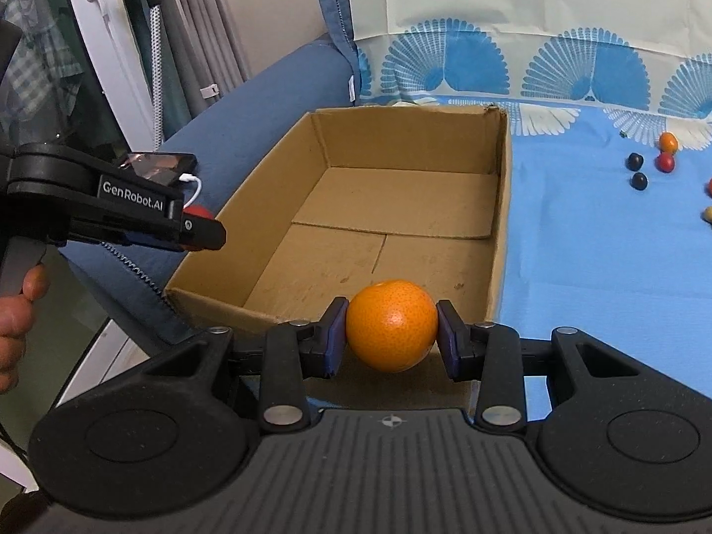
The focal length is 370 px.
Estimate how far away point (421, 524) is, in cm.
3.5
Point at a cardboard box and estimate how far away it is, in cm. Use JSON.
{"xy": [362, 196], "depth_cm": 51.1}
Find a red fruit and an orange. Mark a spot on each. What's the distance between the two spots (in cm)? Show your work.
Red fruit: pixel (665, 163), depth ≈ 46.9 cm
Orange: pixel (392, 317), depth ≈ 12.0 cm
Offset in the image plane ≈ 44.9 cm
Depth offset = 46.9 - 12.0 = 34.9 cm
Distance = sqrt(offset in the image plane^2 + depth offset^2) = sqrt(44.9^2 + 34.9^2) = 56.9 cm
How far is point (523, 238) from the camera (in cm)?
44.5
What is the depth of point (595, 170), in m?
0.51
